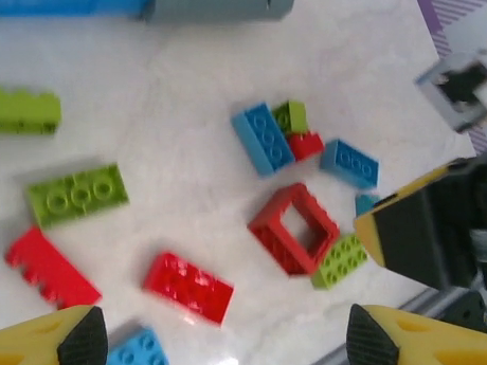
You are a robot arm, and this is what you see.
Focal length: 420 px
1. If the lime green brick at (346, 256) is dragged toward the lime three-stud brick at (73, 196), which side of the lime green brick at (346, 256) trails, right or left?
Right
2. To make the lime three-stud brick at (73, 196)'s bounding box enclose the lime green brick at (346, 256) as well, do you extend it on the right or left side?
Right
3. Is it correct to say that the red lego at (66, 288) sits farther from the camera than the lime green brick at (346, 256)?
No
4. Making a collage where they overlap and the real depth order is kept, which of the red lego at (66, 288) or the lime green brick at (346, 256) goes behind?
The lime green brick
5. If the image is revealed gradually from the bottom up, which of the lime three-stud brick at (73, 196) or the lime green brick at (346, 256) appears last?
The lime three-stud brick
